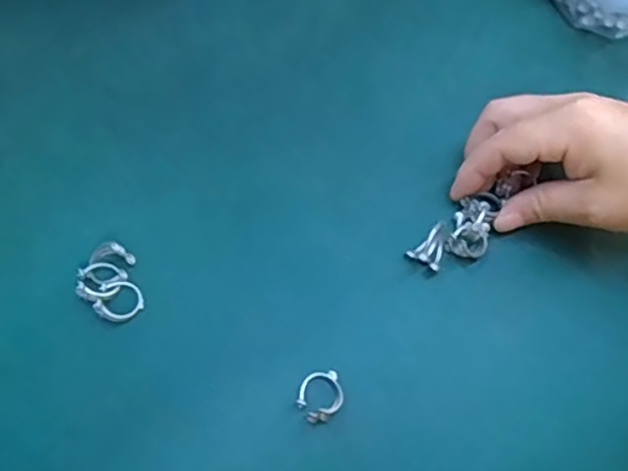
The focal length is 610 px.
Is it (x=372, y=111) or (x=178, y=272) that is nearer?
(x=178, y=272)

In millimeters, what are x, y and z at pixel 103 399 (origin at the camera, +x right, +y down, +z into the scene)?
(-103, 80, 296)

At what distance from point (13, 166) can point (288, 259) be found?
0.551 ft

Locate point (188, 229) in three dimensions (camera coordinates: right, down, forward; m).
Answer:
(-0.070, -0.003, 0.337)

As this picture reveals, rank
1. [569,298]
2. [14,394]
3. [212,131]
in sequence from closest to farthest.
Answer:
[14,394], [569,298], [212,131]

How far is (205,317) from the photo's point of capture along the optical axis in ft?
1.042

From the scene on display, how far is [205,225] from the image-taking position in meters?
0.339

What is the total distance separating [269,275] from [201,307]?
0.040 meters

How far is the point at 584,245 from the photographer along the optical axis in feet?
1.127

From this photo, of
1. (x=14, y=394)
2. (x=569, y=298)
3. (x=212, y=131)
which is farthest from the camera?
(x=212, y=131)

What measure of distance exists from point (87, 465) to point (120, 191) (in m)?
0.146

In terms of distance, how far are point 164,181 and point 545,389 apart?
0.772 feet

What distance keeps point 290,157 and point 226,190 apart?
0.144 feet

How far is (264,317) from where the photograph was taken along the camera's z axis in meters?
0.321

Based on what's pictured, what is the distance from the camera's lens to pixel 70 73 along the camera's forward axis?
0.374 metres

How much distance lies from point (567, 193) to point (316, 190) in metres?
0.135

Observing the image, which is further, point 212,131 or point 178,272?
point 212,131

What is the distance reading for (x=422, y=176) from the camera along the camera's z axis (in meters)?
0.359

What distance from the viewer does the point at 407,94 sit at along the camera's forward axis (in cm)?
38.3

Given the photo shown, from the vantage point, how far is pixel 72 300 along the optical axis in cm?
31.3

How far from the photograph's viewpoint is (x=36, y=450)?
285 millimetres

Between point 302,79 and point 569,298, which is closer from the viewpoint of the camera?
point 569,298

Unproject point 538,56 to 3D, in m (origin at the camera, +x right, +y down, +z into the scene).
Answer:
(0.148, -0.118, 0.401)
